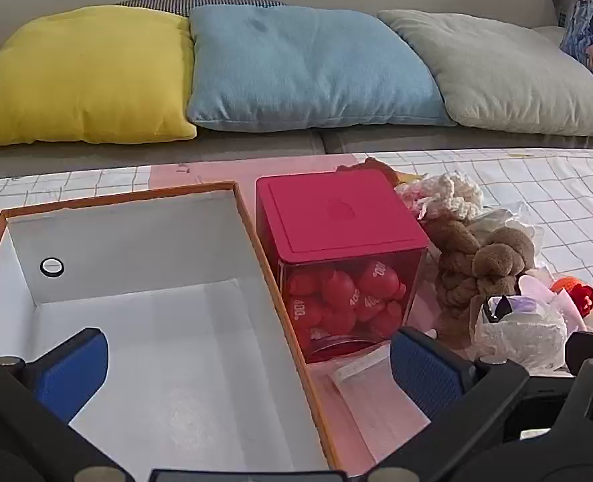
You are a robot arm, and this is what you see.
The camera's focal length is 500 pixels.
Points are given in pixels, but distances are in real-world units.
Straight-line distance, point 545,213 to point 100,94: 658 mm.
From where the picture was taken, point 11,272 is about 383 mm away.
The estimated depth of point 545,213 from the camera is 631 mm.
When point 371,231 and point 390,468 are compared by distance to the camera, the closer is point 390,468.
